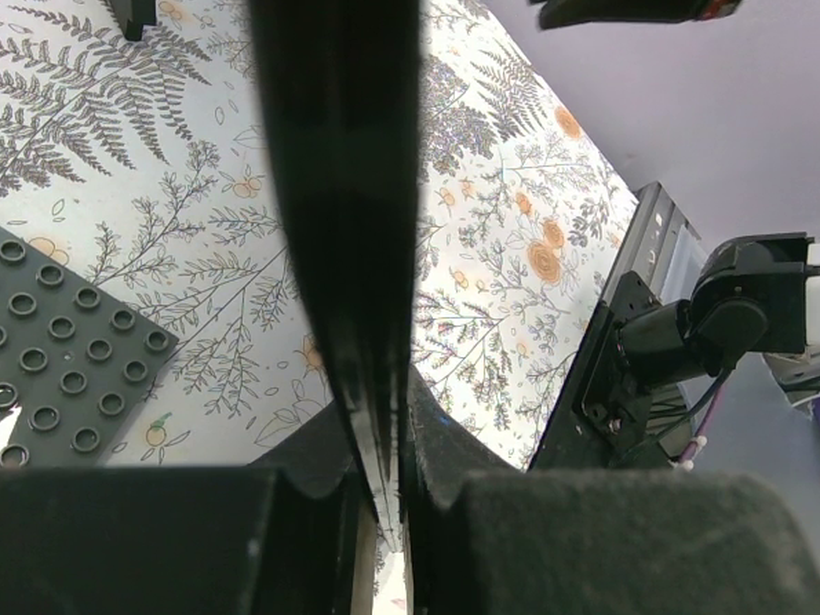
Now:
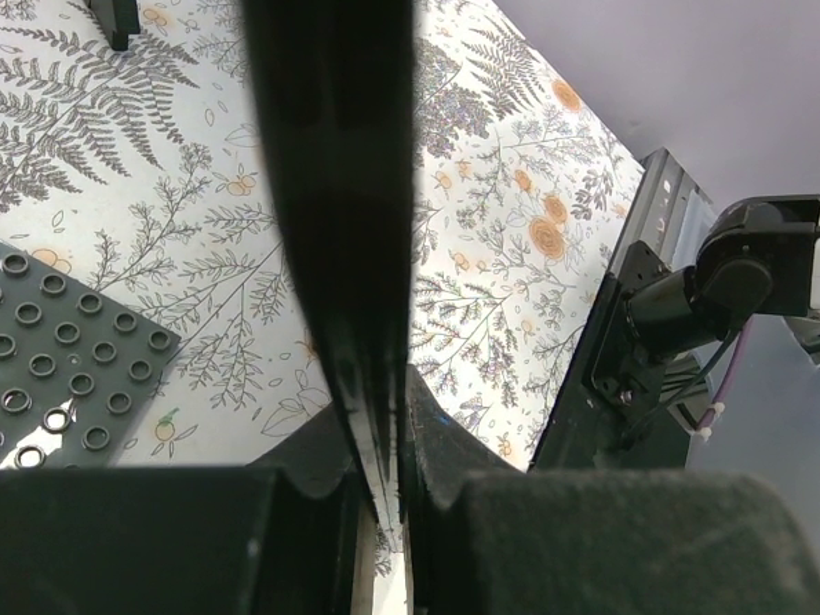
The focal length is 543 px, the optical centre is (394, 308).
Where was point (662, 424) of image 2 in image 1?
[648, 455]
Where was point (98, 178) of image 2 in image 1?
[102, 169]
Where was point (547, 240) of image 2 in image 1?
[544, 264]
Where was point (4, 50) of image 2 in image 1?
[14, 29]
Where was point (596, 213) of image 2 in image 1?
[591, 240]
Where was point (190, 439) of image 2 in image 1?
[182, 445]
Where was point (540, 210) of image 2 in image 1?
[539, 234]
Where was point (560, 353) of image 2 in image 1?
[552, 378]
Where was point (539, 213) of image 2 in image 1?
[538, 236]
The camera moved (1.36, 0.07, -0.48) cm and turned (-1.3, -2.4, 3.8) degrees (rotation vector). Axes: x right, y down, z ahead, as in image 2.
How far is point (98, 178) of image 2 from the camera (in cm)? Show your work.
Same point in image 1: (102, 169)
Lens distortion: small
Corrected for the turn = (102, 169) rotated by (1.3, 2.4, -3.8) degrees = (120, 178)
Disparity in x = 120 - 98 = 22 px
Pixels from centre = 120 - 394 = -274 px
Depth = (focal length × move right - pixels from centre × move ahead) / disparity = (543 × 1.36 - (-274) × (-0.48)) / 22 = (738.48 - 131.52) / 22 = 606.96 / 22 = 27.6 cm
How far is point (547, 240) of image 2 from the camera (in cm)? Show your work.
Same point in image 1: (544, 264)
Lens distortion: small
Corrected for the turn = (544, 264) rotated by (1.3, 2.4, -3.8) degrees = (565, 240)
Disparity in x = 565 - 547 = 18 px
Pixels from centre = 565 - 394 = 171 px
Depth = (focal length × move right - pixels from centre × move ahead) / disparity = (543 × 1.36 - 171 × (-0.48)) / 18 = (738.48 - (-82.08)) / 18 = 820.56 / 18 = 45.6 cm
